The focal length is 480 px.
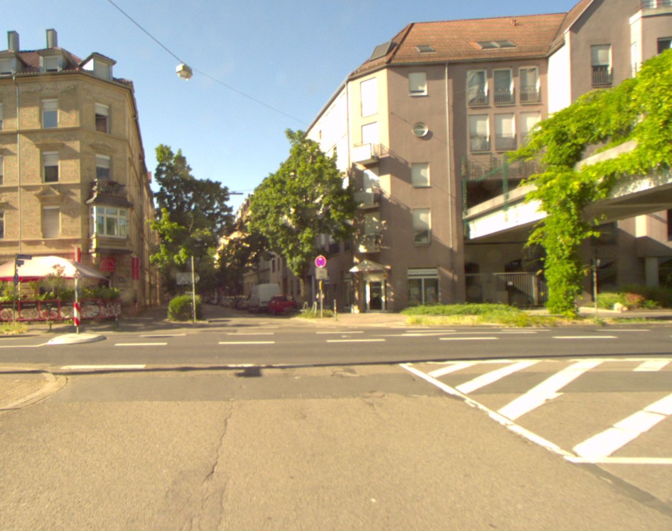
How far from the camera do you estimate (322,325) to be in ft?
69.5

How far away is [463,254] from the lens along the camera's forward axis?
3191cm

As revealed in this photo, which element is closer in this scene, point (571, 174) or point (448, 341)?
point (448, 341)

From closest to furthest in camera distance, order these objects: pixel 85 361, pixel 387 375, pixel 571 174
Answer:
pixel 387 375 < pixel 85 361 < pixel 571 174

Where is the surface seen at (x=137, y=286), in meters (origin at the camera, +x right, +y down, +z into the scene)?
(-16.42, 1.63, 37.06)

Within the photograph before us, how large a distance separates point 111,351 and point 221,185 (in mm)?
36226

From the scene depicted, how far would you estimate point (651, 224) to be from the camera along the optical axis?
30.7 meters

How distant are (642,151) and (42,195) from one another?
2936 centimetres

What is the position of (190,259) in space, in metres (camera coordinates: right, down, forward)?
(-7.74, -0.33, 24.34)

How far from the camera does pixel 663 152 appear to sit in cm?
1756

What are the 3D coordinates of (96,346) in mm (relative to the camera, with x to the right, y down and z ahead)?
(-7035, 2356, 12849)

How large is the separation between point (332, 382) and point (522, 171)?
2772 centimetres

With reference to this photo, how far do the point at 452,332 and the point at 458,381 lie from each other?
29.9ft

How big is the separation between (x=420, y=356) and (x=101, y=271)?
80.3ft

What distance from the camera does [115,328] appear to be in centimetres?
1883

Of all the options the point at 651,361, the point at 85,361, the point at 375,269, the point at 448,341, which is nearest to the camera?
the point at 85,361

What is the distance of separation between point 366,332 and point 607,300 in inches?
632

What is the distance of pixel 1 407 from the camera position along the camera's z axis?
19.6 feet

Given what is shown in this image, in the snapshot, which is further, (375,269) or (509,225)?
(375,269)

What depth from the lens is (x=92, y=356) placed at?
1063 cm

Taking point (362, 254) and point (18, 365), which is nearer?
point (18, 365)

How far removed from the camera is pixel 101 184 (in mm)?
28504

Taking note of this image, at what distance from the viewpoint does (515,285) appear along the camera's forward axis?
36598 mm
